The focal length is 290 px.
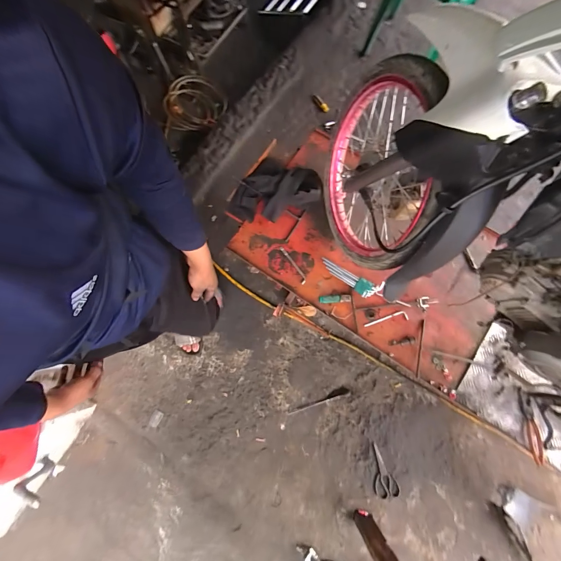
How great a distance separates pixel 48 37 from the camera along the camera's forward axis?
5.61 inches

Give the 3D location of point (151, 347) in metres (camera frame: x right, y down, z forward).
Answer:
(-0.604, 0.312, 1.344)

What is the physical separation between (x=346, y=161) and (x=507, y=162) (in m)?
0.678

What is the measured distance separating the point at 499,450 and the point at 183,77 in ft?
8.576

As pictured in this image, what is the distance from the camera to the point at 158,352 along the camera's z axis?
1341 millimetres

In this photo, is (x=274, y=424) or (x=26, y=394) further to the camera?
(x=274, y=424)

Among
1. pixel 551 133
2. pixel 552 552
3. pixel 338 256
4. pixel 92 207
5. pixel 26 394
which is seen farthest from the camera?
pixel 552 552

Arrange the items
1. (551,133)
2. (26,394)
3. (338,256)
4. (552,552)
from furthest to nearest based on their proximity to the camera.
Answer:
(552,552)
(338,256)
(26,394)
(551,133)

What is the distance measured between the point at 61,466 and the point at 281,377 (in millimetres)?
1021

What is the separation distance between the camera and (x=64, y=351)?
1.303 ft

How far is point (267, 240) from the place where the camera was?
3.426ft

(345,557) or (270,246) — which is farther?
(345,557)

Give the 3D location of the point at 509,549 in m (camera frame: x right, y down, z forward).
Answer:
(0.924, 1.087, 1.156)

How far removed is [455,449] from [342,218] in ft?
3.693

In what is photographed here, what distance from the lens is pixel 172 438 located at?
123.1 cm

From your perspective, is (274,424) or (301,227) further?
(274,424)

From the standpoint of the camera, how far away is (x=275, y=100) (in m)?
1.563

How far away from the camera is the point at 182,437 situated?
4.033 ft

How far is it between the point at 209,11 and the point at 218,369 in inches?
79.86

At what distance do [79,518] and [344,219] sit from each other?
1608mm

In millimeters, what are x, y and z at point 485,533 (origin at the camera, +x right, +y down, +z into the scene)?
(830, 1028, 1163)

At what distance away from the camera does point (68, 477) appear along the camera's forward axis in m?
1.230

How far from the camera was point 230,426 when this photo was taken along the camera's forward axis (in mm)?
1293
